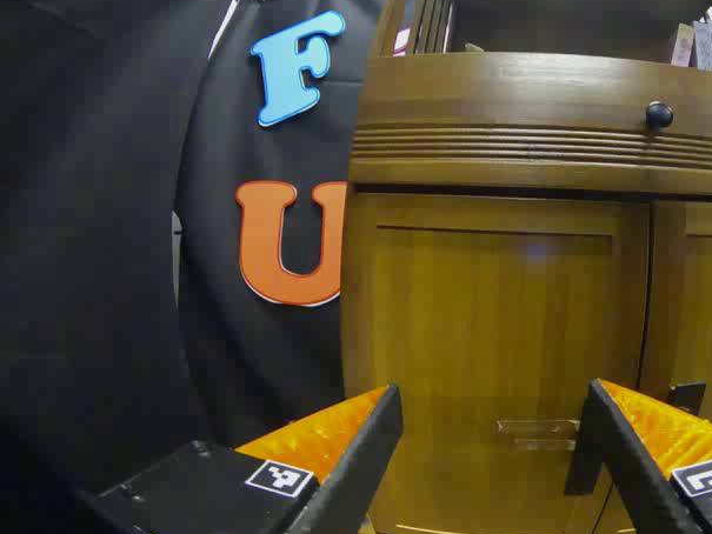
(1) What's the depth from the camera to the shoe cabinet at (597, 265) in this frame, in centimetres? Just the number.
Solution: 25.9
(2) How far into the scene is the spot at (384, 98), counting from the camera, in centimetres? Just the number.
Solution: 31.7
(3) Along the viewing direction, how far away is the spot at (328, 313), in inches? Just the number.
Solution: 31.8
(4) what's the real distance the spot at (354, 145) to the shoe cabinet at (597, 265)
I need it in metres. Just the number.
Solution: 0.243
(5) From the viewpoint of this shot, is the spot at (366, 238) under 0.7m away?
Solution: yes
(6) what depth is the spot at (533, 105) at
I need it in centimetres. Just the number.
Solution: 26.5
